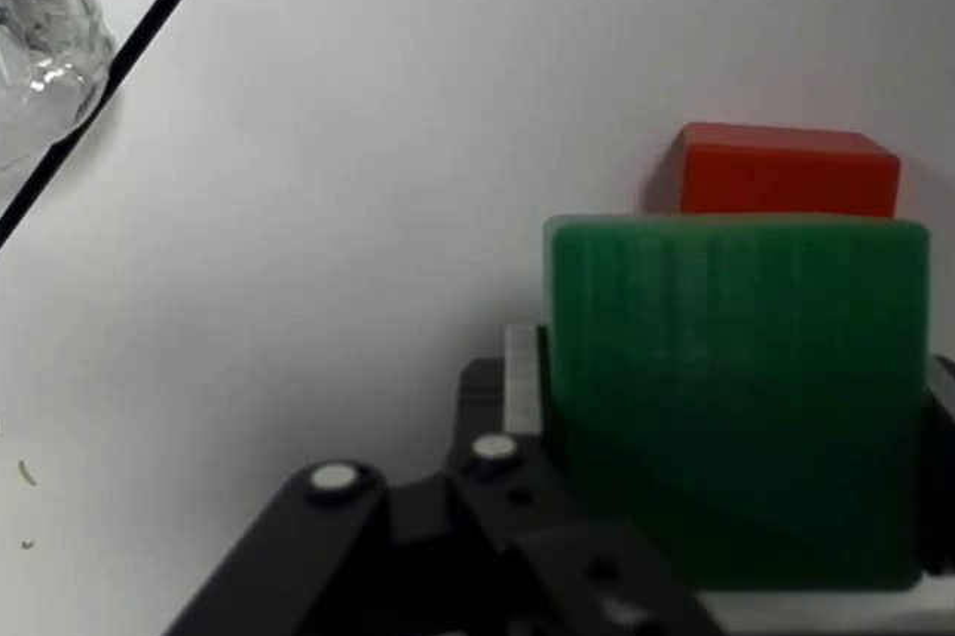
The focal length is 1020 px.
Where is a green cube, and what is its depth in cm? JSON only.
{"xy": [741, 326], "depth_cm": 13.9}
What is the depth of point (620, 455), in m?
0.141
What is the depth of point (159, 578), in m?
0.358
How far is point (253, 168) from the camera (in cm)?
31.4
